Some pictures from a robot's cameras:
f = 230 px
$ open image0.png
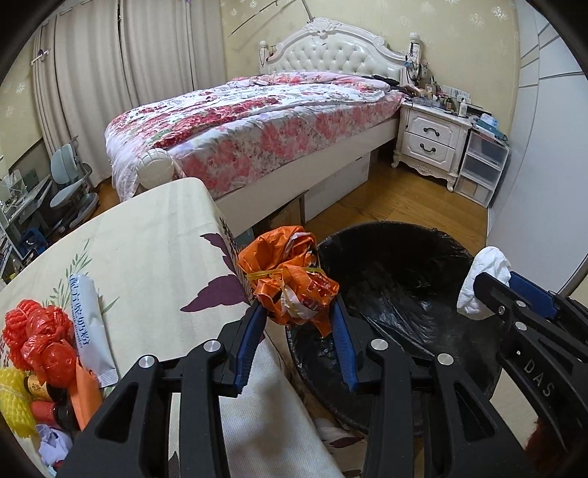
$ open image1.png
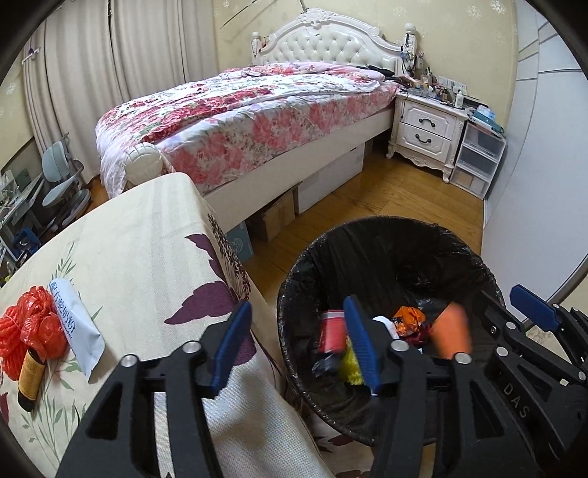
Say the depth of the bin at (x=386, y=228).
about 28.9cm

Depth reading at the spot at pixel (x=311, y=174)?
about 97.5cm

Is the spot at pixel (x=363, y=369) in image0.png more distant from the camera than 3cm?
yep

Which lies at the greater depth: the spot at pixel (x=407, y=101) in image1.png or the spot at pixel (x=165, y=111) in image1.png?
the spot at pixel (x=407, y=101) in image1.png

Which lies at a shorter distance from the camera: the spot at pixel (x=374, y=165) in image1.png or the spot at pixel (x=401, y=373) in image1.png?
the spot at pixel (x=401, y=373) in image1.png

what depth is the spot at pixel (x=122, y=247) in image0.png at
about 19.6cm

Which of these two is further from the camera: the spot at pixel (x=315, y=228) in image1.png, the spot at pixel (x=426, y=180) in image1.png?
the spot at pixel (x=426, y=180) in image1.png

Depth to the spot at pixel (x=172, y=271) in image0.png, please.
about 17.3cm

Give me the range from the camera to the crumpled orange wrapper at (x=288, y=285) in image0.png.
about 10.6cm

